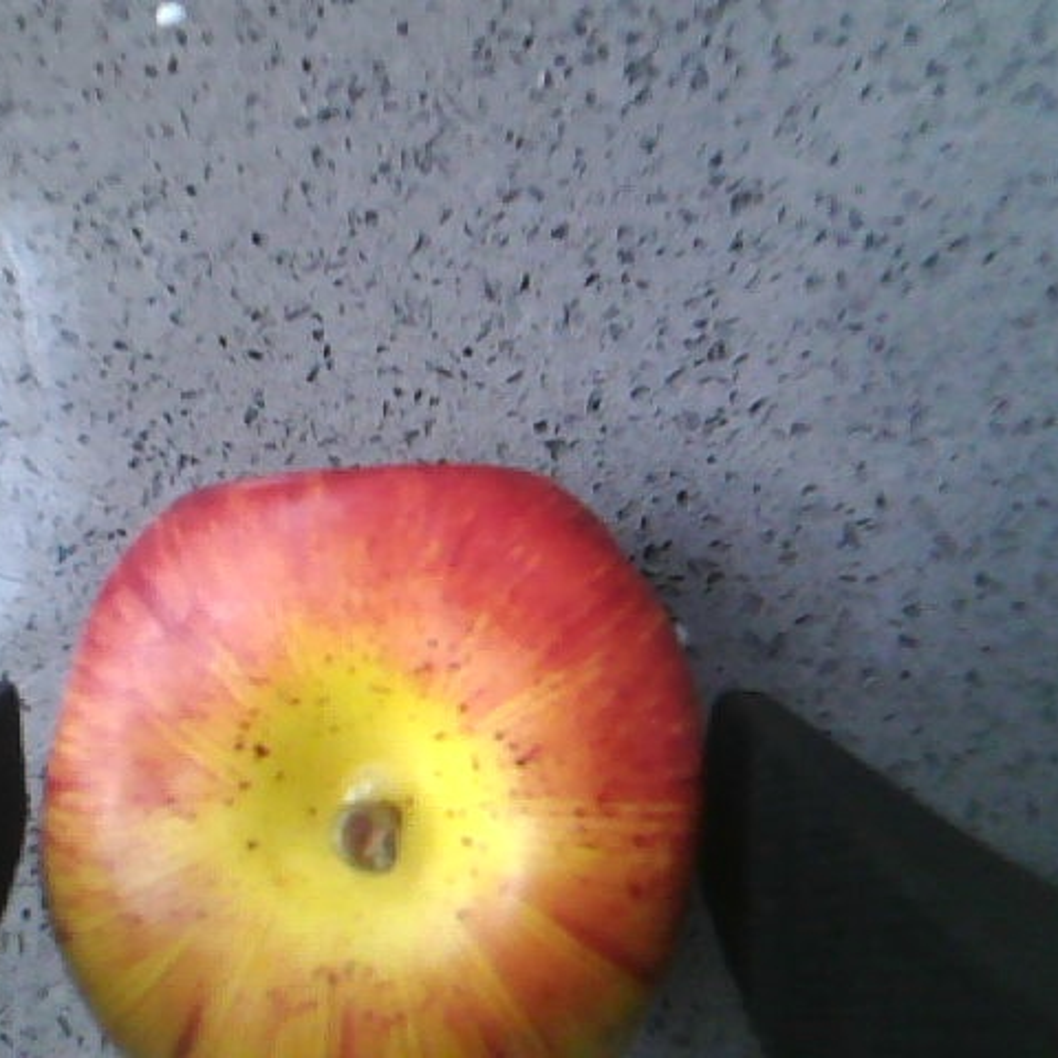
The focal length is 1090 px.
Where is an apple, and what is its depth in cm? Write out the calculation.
Position in the image: (375, 781)
Opposite edges: (49, 761), (699, 761)
Size in pixels = 699 − 49 = 650 px
Real size ≈ 6.2 cm
Distance from the camera = focal length × real size ÷ size in pixels = 1090 × 6.2 ÷ 650 = 10.4 cm
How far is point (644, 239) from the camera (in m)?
0.169
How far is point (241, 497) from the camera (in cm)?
11.0
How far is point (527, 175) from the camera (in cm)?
17.1
